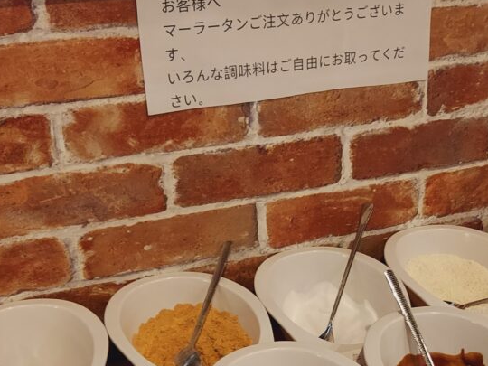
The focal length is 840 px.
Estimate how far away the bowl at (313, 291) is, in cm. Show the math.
Edge pixels: (255, 294), (391, 294)
Physical size ≈ 12.9 cm
Size in the image = 391 - 255 = 136 px
Distance from the camera = focal length * physical size / size in the image = 840 * 12.9 / 136 = 79.7 cm
